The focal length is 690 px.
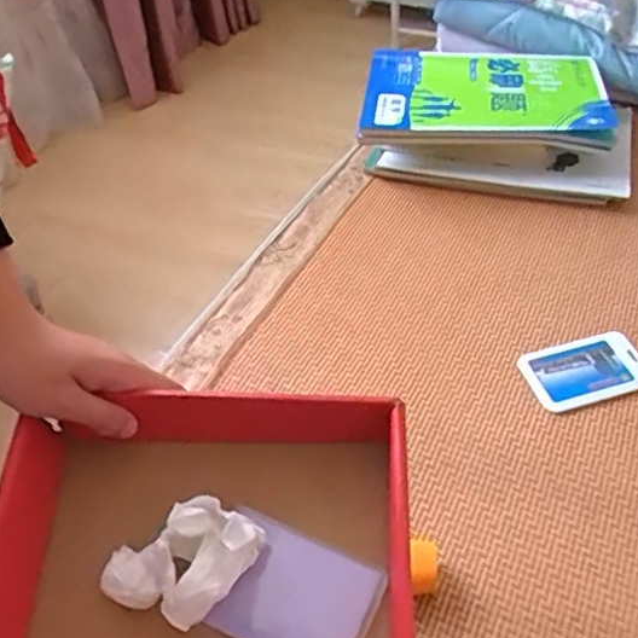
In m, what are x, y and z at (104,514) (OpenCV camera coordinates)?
(-0.124, 0.114, 0.425)

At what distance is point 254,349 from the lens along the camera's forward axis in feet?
2.126

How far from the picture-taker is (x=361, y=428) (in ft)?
1.392

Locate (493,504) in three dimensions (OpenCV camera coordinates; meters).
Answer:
(0.134, 0.142, 0.520)

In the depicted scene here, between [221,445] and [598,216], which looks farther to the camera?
[598,216]

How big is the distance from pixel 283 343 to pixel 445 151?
1.110 ft

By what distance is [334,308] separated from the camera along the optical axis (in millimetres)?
680

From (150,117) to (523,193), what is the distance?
163.5 cm

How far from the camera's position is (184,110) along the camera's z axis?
2160 mm

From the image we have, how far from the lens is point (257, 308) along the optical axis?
2.262 feet

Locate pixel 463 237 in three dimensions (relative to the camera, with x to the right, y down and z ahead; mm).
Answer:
(160, -90, 746)

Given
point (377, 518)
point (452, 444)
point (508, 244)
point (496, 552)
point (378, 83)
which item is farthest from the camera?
point (378, 83)

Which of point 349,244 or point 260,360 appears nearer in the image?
point 260,360

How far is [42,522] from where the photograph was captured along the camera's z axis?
0.415m

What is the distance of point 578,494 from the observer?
0.514 meters

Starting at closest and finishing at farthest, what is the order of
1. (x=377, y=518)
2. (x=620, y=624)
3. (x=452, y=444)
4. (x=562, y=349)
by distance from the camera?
1. (x=377, y=518)
2. (x=620, y=624)
3. (x=452, y=444)
4. (x=562, y=349)

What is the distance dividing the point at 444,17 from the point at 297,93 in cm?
118.5

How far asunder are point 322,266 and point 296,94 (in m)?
1.551

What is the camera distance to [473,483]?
533 mm

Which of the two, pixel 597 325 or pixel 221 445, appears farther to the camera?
pixel 597 325

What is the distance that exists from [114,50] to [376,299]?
5.161ft

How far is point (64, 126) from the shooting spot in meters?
1.915

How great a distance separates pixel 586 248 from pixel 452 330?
0.197m
